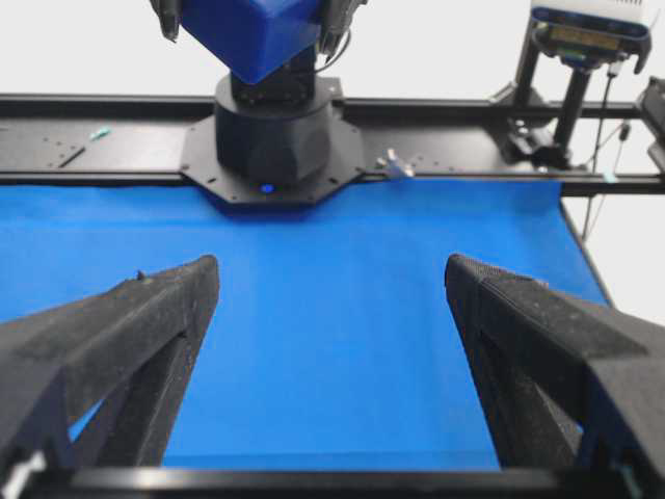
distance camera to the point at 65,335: 0.11 m.
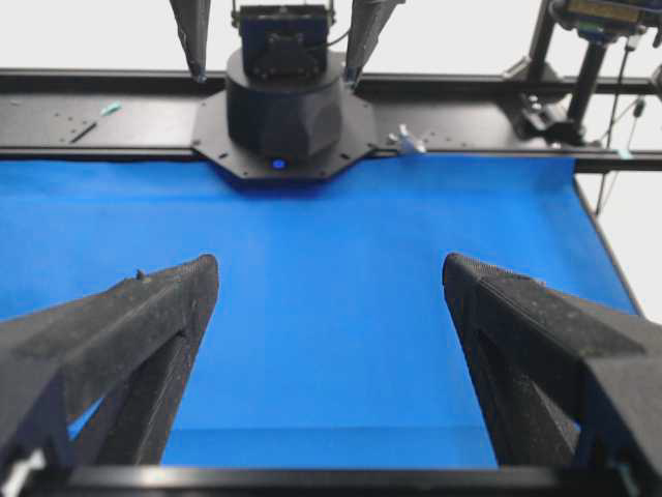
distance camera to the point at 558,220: 0.66 m.
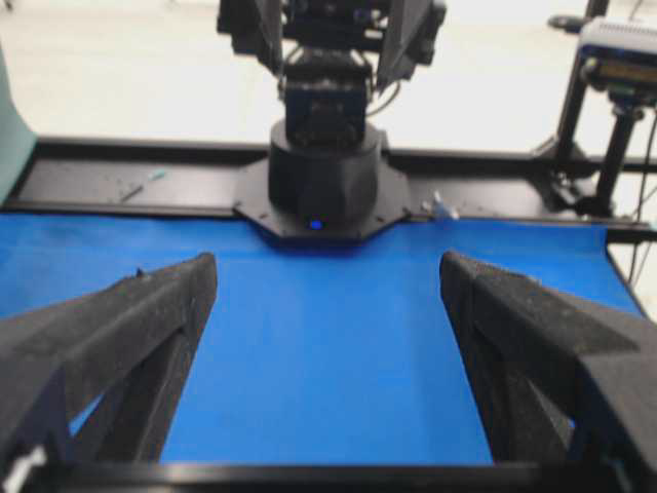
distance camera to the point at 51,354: 0.10 m.
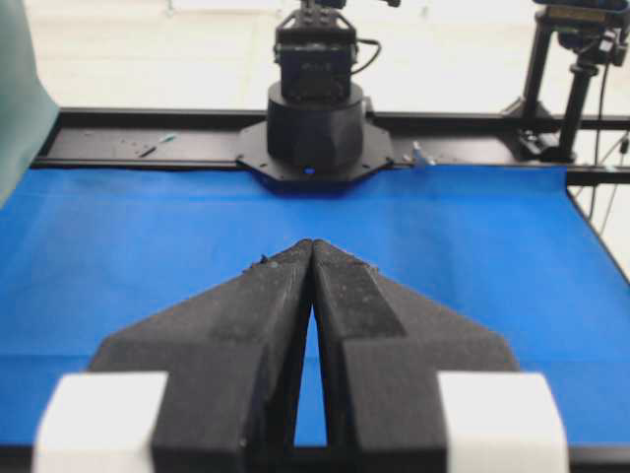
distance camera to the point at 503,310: 0.12 m.
